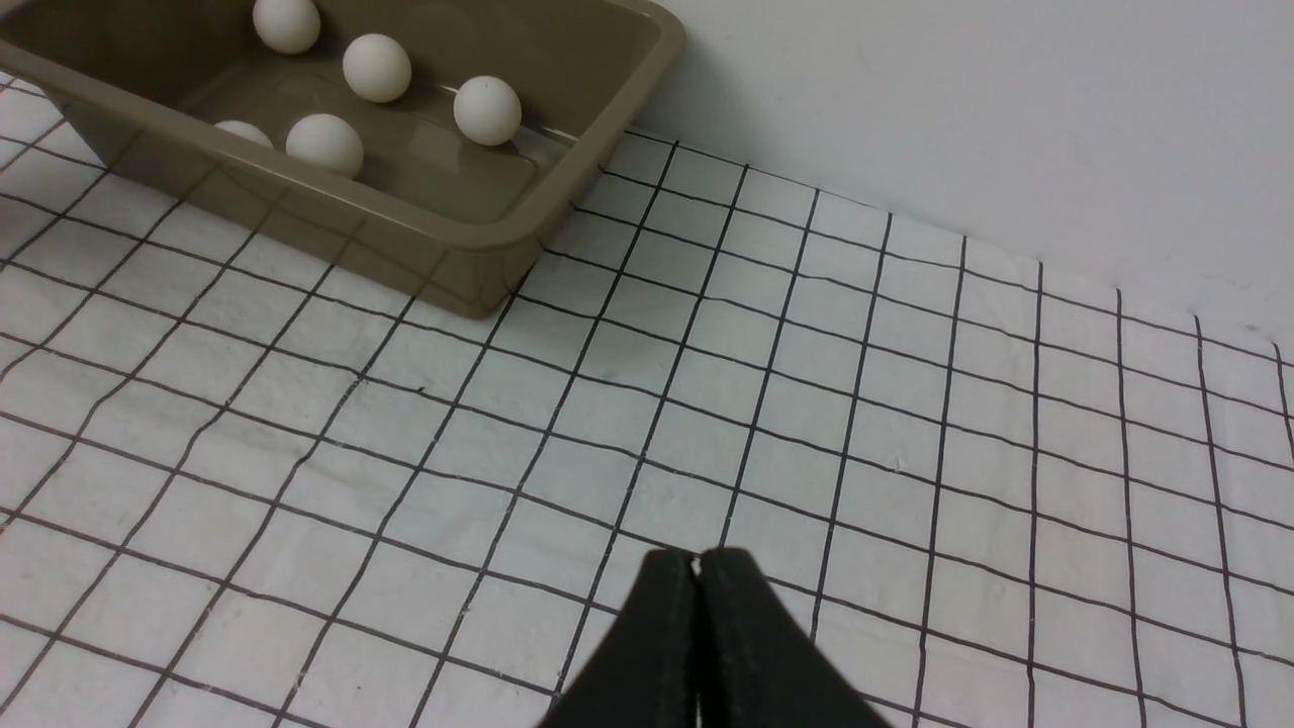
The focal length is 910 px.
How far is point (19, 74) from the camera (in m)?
0.419
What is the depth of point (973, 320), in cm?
53.1
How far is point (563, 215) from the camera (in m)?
0.528
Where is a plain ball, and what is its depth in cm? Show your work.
Position in the image: (375, 62)
Opposite edges: (343, 68), (410, 68)
Size in the image = 410 − 343 = 67 px
Physical size ≈ 3.9 cm
Distance from the camera = focal length × physical size ÷ size in the image = 910 × 3.9 ÷ 67 = 53.0 cm
